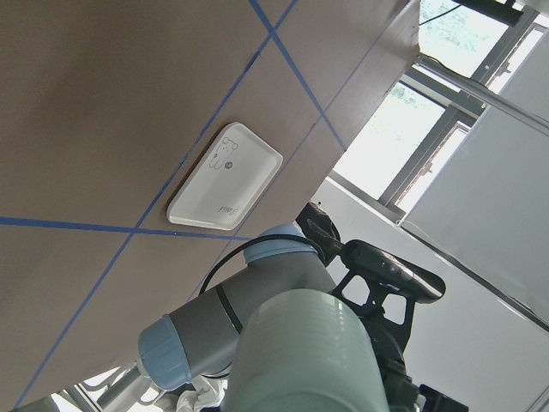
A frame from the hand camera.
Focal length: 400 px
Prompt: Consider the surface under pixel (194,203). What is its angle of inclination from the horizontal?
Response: Roughly 1°.

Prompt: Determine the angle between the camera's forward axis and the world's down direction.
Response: Roughly 71°.

